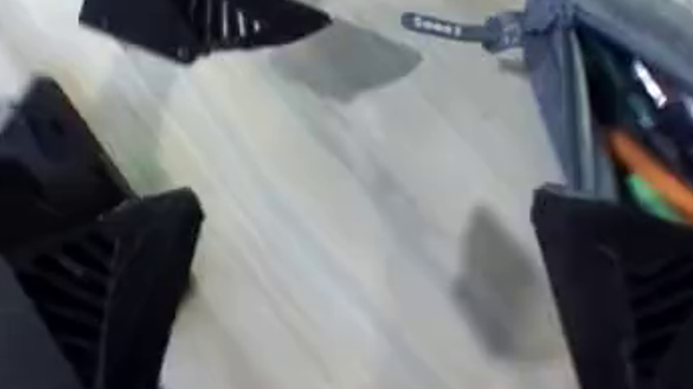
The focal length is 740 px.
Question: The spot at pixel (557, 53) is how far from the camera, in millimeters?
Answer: The camera is 294 millimeters from the spot at pixel (557, 53).

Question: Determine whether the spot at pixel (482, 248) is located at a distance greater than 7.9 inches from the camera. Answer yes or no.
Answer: Yes

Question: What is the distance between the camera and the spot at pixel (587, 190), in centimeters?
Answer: I'd say 28.7 centimeters.

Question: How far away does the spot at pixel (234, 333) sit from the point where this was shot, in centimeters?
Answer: Approximately 47.6 centimeters.

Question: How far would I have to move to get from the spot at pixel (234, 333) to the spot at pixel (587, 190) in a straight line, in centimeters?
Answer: Looks like 26.7 centimeters.

